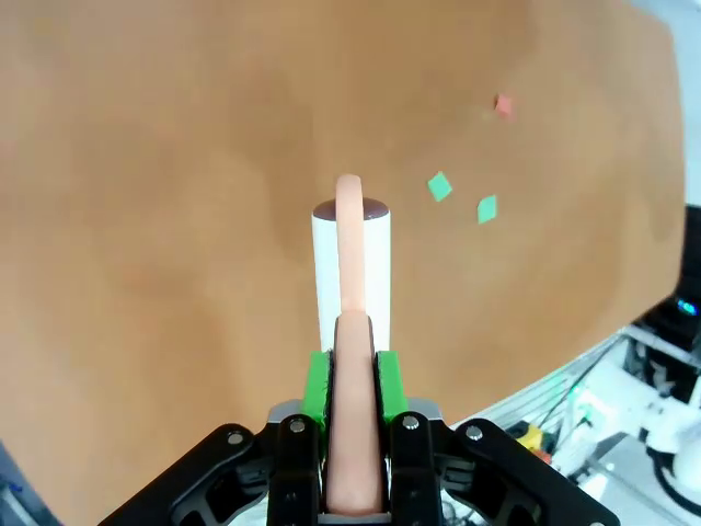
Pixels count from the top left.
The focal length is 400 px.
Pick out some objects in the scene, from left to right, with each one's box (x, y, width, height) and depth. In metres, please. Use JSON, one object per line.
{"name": "white cylinder", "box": [312, 198, 79, 153], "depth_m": 0.176}
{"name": "green paper square", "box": [427, 172, 25, 30], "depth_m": 0.381}
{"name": "green paper square", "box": [478, 195, 19, 30], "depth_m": 0.410}

